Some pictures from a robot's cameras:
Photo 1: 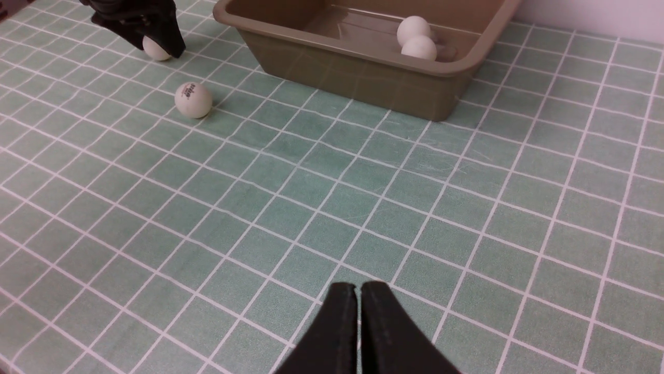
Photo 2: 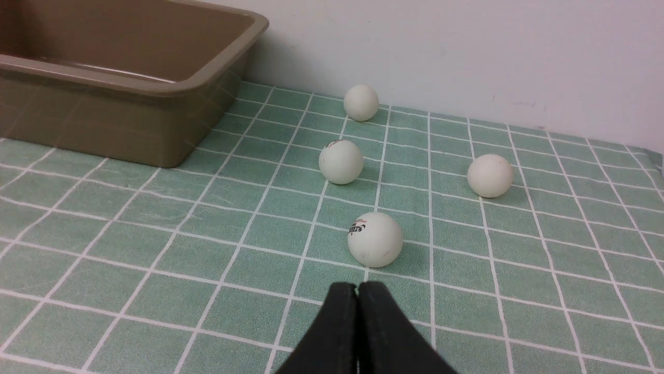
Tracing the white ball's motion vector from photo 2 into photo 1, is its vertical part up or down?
up
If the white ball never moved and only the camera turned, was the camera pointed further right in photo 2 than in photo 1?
no
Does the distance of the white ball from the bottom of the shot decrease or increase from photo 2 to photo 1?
increase
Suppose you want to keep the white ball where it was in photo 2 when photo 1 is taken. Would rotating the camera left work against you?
no
